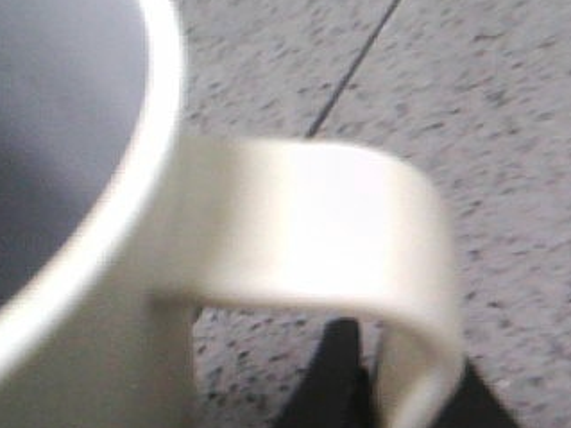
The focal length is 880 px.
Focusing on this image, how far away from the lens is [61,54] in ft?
0.337

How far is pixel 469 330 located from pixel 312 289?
115 mm

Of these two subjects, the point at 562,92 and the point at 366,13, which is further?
the point at 366,13

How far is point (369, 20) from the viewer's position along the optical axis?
0.261 metres

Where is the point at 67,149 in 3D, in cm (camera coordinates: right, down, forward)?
(-2.8, -0.8, 11.6)

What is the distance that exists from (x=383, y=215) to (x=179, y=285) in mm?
19

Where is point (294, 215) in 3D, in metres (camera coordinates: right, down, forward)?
(0.001, 0.000, 0.078)

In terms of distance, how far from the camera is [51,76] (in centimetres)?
10.7

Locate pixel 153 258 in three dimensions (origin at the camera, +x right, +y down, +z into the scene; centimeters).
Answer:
(-1.0, 0.3, 7.1)

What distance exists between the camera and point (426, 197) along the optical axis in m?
0.082

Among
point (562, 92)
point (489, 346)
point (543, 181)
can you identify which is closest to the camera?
point (489, 346)

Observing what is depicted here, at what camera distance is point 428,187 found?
3.28 inches

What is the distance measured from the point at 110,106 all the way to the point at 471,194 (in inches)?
4.83

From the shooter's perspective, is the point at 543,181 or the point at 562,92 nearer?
the point at 543,181

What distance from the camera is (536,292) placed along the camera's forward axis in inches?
7.27

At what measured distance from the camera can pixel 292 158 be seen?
3.23 inches

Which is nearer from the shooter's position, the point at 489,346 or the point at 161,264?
the point at 161,264

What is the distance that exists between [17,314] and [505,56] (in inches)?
7.96

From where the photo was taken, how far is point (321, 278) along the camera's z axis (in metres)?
0.073

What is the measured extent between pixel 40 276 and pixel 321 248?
0.070 metres

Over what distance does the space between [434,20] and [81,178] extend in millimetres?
163

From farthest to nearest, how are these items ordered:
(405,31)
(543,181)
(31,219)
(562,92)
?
(405,31)
(562,92)
(543,181)
(31,219)

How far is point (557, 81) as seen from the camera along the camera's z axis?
230mm
